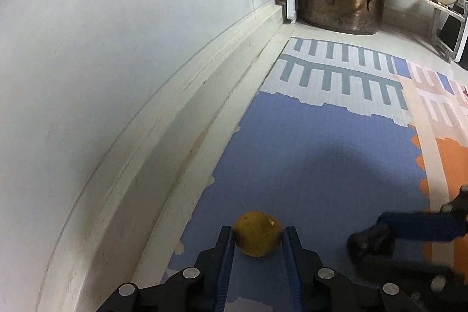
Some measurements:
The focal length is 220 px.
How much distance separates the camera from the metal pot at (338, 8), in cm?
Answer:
29
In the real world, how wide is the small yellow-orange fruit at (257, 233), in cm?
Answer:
3
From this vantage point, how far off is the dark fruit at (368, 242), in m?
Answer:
0.11
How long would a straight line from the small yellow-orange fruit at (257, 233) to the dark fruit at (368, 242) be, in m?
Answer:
0.06
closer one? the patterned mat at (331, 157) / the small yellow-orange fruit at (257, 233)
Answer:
small yellow-orange fruit
